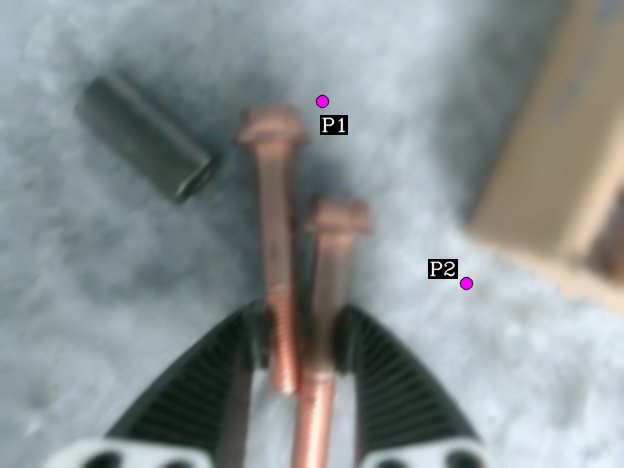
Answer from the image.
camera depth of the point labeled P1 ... 13 cm
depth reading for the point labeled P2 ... 13 cm
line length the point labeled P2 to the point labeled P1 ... 7 cm
